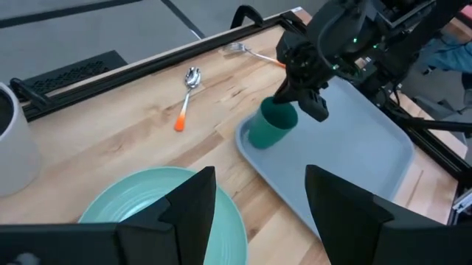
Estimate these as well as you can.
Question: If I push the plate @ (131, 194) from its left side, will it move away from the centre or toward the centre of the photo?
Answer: toward the centre

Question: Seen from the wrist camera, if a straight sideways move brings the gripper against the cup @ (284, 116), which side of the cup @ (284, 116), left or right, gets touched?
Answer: left

